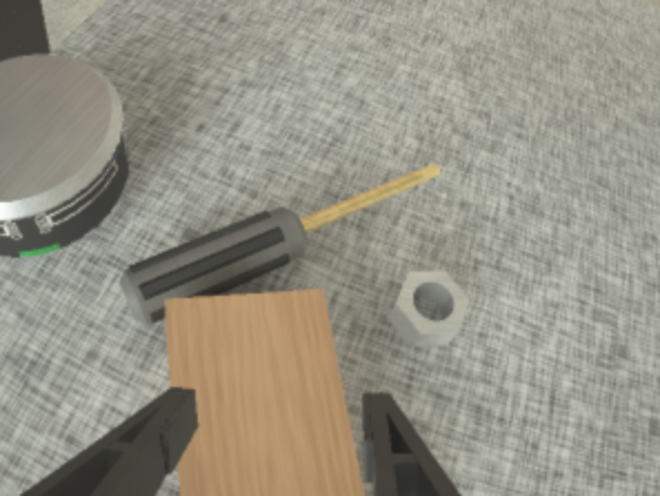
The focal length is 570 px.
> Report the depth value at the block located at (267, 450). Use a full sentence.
From the viewpoint of this photo, the block located at (267, 450) is 6.1 inches away.
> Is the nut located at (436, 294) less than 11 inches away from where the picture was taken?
yes
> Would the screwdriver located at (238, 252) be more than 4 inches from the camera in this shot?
yes
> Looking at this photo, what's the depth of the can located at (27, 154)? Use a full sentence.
The estimated depth of the can located at (27, 154) from the camera is 7.3 inches.
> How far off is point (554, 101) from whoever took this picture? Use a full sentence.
From the viewpoint of this photo, point (554, 101) is 12.1 inches away.
